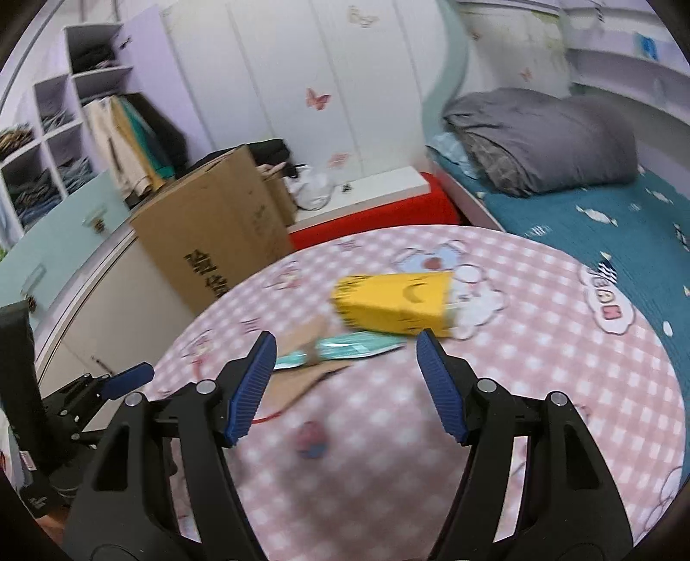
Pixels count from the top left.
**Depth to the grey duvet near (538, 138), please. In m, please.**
Around 0.649 m.

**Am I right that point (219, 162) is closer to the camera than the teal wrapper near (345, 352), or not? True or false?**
False.

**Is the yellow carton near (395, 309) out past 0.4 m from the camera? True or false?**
False.

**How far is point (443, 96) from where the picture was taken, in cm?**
Around 109.8 cm.

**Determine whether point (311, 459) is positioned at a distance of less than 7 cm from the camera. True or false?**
False.

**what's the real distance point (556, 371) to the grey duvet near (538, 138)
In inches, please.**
Around 34.5 in.

